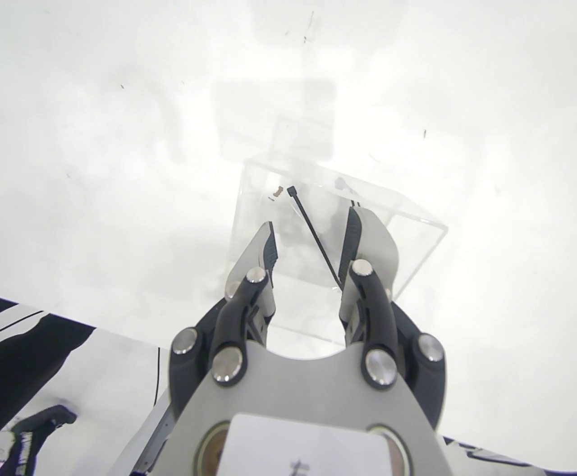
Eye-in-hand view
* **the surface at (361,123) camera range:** 4.3 inches
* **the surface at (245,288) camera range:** 3.1 inches
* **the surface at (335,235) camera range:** 5.5 inches
